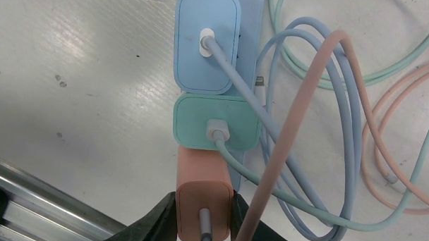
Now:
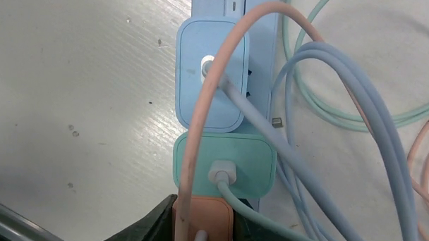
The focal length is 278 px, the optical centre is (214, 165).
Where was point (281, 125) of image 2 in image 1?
[262, 83]
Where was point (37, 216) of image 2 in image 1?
[27, 164]
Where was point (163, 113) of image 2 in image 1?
[150, 67]
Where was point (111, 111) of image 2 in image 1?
[99, 63]
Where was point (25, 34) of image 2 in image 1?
out of view
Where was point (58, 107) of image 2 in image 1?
[44, 56]
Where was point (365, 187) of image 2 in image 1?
[329, 141]
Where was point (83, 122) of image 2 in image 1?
[70, 72]
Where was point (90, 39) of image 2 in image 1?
out of view
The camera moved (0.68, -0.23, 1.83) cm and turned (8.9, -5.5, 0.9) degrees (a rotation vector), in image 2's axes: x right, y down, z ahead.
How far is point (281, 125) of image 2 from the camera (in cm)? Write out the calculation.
In image 1: (262, 83)
Lens distortion: small
With the camera's turn undone = (262, 83) rotated by (-8.9, 5.5, -0.9) degrees = (287, 126)
Disparity in x = 287 - 281 = 6 px, too small to triangulate
Depth by eye ~ 16.1 cm
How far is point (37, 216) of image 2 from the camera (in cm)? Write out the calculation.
In image 1: (27, 164)
Lens distortion: small
With the camera's turn undone = (27, 164) rotated by (-8.9, 5.5, -0.9) degrees = (62, 209)
Disparity in x = 62 - 37 = 25 px
Pixels from centre = 62 - 214 = -152 px
Depth = (focal length * move right - pixels from centre * move ahead) / disparity = (278 * 0.68 - (-152) * 1.83) / 25 = (189.04 - (-278.16)) / 25 = 467.2 / 25 = 18.7 cm
